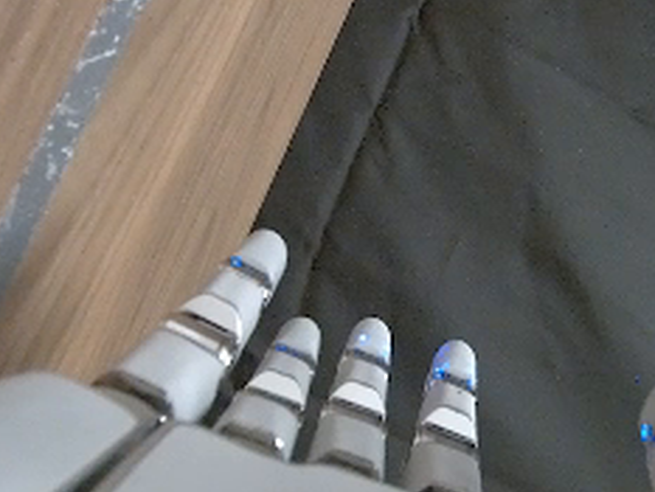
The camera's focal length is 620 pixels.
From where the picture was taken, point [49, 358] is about 0.252 meters away.
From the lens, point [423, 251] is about 0.459 meters away.
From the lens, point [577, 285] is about 0.450 meters away.
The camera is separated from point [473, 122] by 0.478 meters.
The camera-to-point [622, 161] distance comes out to 0.468 meters.
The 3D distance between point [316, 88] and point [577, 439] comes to 0.309 meters.
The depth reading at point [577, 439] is 0.428 meters.
